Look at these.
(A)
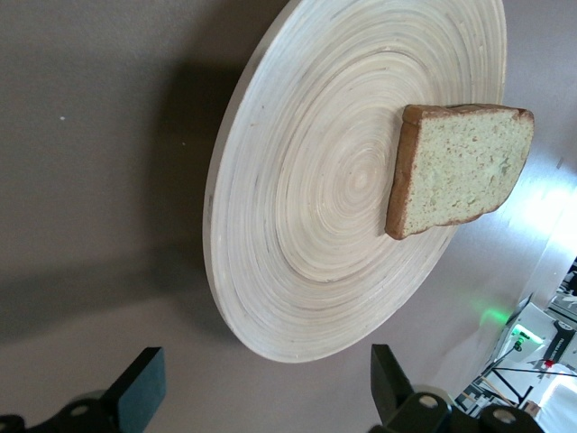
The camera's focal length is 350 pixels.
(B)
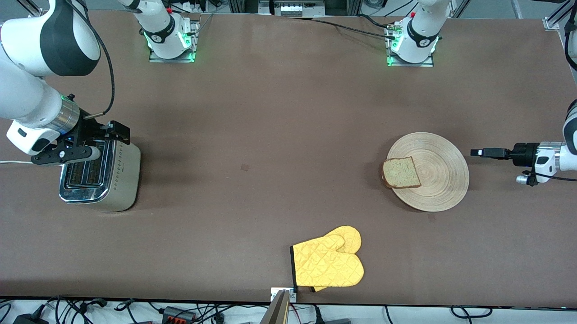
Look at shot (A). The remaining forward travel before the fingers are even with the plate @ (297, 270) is 10.0cm.
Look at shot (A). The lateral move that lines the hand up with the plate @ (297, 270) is 1.5cm right.
